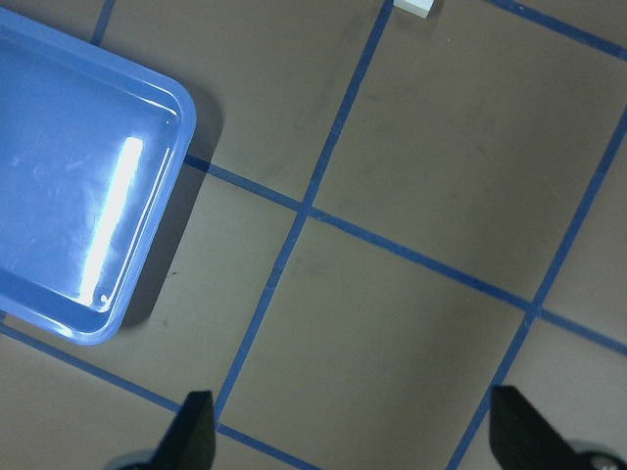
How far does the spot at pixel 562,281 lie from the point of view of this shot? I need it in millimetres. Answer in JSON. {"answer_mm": 427}
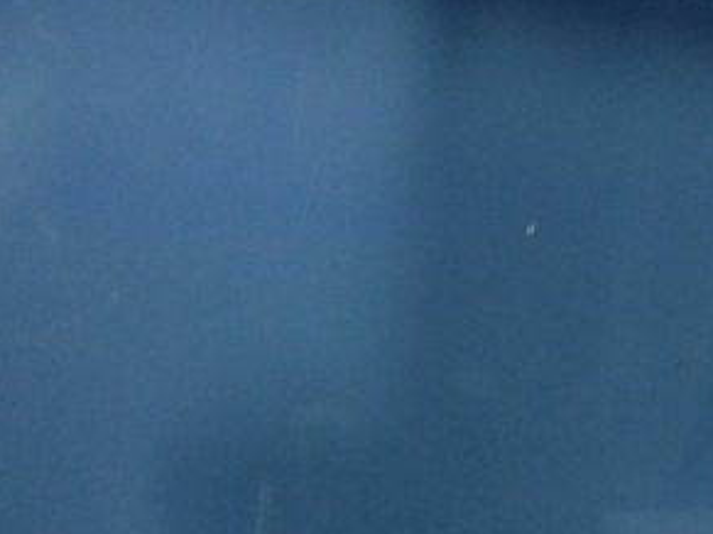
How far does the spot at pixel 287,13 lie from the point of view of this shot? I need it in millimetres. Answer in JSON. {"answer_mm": 152}
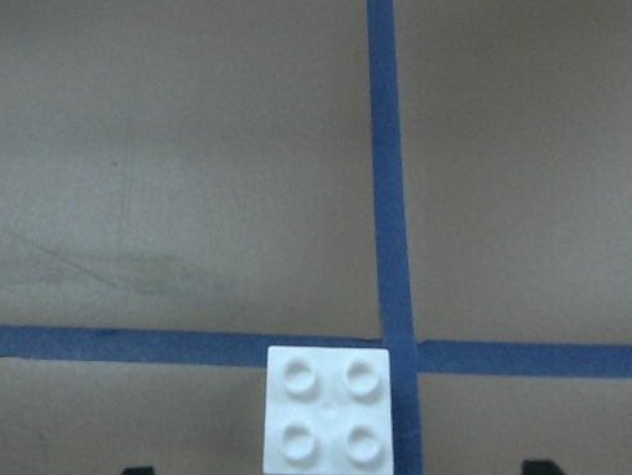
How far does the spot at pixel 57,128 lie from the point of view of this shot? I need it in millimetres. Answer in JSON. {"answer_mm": 206}
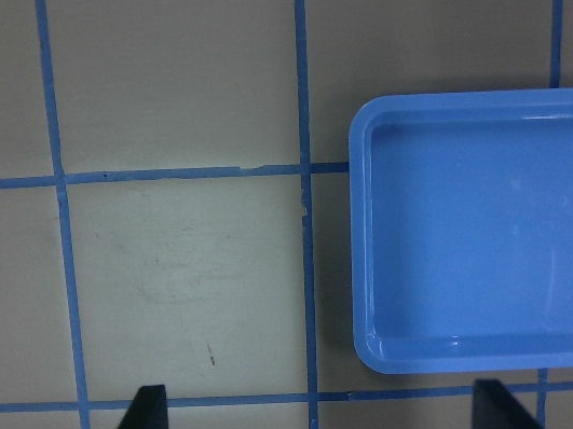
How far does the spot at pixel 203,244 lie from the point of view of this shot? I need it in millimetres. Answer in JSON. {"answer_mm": 500}
